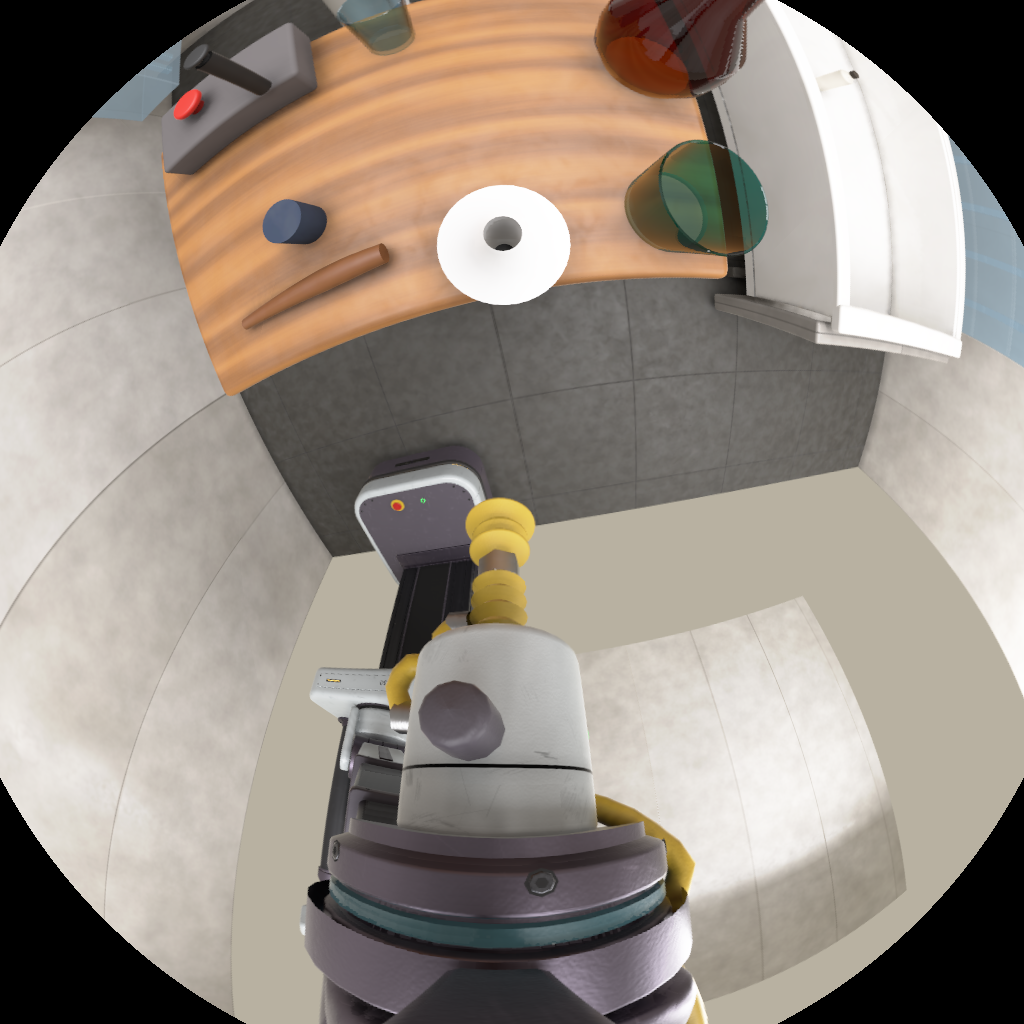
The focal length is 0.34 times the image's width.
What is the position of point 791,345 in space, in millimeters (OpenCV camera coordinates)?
(1157, -689, 993)

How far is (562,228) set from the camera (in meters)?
0.171

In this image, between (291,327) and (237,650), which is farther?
(237,650)

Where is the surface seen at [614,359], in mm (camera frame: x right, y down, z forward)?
(358, -533, 1100)

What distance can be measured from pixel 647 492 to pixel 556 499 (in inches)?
16.13

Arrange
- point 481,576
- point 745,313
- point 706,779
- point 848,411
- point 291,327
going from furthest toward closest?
point 706,779 > point 848,411 > point 745,313 > point 291,327 > point 481,576

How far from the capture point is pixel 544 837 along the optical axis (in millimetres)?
31

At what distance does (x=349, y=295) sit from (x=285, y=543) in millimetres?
1411

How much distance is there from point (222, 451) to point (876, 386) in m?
3.090

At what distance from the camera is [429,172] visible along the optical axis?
0.196 meters

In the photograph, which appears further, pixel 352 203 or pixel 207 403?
pixel 207 403

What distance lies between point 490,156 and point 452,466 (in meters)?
0.989

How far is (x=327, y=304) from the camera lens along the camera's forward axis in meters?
0.268

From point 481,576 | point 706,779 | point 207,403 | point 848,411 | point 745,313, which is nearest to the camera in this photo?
point 481,576

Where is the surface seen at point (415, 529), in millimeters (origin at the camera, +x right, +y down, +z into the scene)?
(-352, 64, 1235)

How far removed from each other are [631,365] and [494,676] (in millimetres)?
1262

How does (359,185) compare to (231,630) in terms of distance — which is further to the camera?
(231,630)

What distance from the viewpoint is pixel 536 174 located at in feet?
0.661

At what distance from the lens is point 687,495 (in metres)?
1.465

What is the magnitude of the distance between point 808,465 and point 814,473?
3.81 inches

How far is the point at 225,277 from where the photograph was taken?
22.5 cm

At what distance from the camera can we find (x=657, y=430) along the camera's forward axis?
1.268 metres

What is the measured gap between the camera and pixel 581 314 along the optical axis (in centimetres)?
100.5
